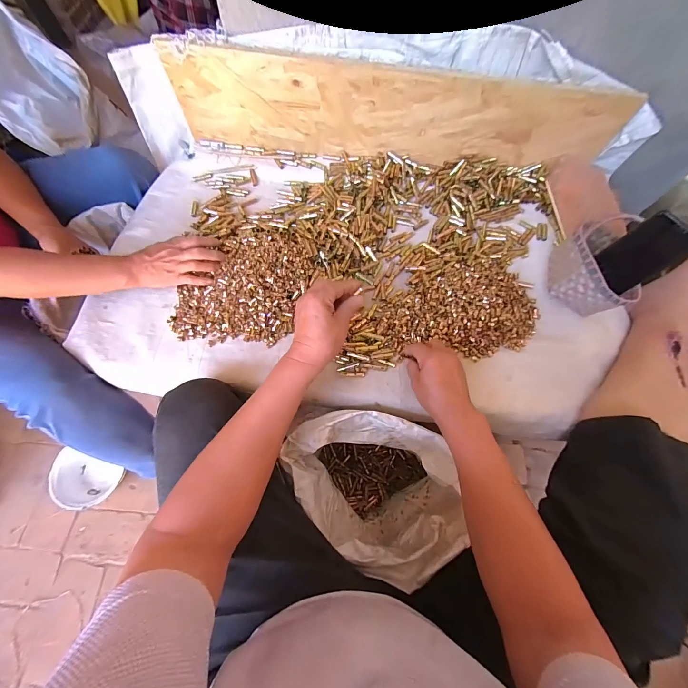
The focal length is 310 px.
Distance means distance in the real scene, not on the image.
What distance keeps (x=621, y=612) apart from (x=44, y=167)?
115.0 centimetres

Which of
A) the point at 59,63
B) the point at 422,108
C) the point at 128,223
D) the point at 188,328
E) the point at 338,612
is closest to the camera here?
the point at 338,612

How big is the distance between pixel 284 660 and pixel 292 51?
0.87 metres

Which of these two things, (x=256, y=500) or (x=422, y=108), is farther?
(x=422, y=108)

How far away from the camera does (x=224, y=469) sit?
1.088 ft

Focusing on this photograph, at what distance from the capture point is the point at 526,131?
0.63m

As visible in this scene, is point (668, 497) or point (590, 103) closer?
point (668, 497)

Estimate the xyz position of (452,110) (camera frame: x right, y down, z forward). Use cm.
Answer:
(21.3, -45.7, 60.4)

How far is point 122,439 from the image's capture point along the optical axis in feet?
1.80

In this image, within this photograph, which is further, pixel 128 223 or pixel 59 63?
pixel 59 63

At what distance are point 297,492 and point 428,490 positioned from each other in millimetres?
348

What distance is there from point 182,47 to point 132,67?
0.16 meters

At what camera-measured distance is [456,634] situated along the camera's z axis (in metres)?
0.45

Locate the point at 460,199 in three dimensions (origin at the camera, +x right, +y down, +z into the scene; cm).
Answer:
(25.8, -32.0, 68.5)

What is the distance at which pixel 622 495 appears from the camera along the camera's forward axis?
0.37m

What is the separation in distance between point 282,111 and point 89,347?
595 mm

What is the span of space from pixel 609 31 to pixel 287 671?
996 millimetres

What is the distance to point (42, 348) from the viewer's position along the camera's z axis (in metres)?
0.47

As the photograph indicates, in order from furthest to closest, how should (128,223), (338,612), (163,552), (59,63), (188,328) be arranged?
(59,63) > (128,223) > (188,328) > (338,612) > (163,552)

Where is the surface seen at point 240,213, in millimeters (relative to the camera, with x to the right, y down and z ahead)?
(-225, -284, 671)

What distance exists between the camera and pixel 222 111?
0.67 metres

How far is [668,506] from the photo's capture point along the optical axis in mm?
355

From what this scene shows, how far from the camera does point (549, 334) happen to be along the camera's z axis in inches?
21.75
